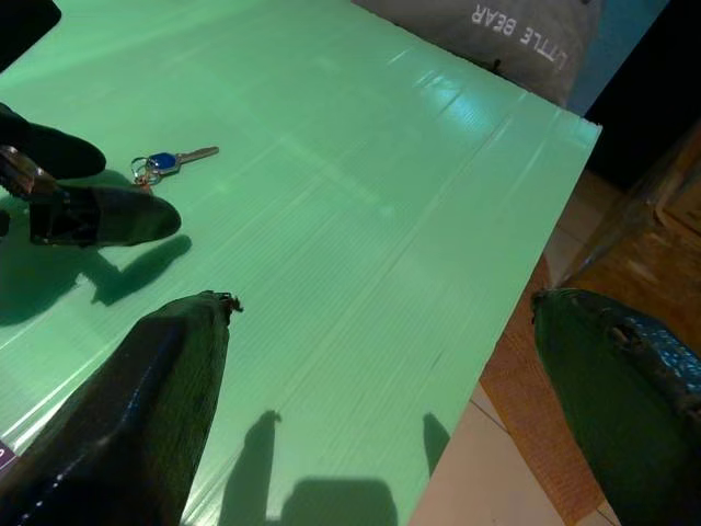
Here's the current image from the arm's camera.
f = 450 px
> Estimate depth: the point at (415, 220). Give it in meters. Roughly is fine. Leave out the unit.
0.29
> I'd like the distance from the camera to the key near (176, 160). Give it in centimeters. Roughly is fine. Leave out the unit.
28
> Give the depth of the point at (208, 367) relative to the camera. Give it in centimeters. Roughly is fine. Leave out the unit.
9
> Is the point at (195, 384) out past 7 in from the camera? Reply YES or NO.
NO
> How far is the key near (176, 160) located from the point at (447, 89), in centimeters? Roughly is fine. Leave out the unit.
25
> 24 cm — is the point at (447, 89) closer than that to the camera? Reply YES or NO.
NO
